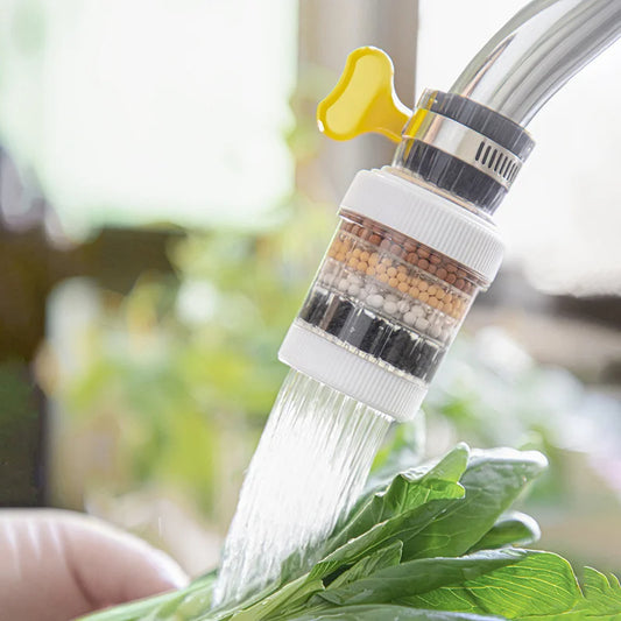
What would the white plastic collar at x=427, y=219 measure tip to tip? Answer in m. Round it.
0.05 metres
What is the maximum extent of the white filter base at x=352, y=373? Answer in m. Round it.
0.05 metres
Need the water filter attachment at x=404, y=240's length. Answer in m. Round it.
0.10 metres
Quick check: width of the water filter attachment at x=404, y=240? Answer in m. Round it.
0.05 metres
Give me the width of the transparent filter housing at x=389, y=300, please. Answer in m. Round it.
0.05 metres
how far apart the water filter attachment at x=404, y=240 and the white filter base at x=352, y=373
Answer in m. Round it.
0.04 metres
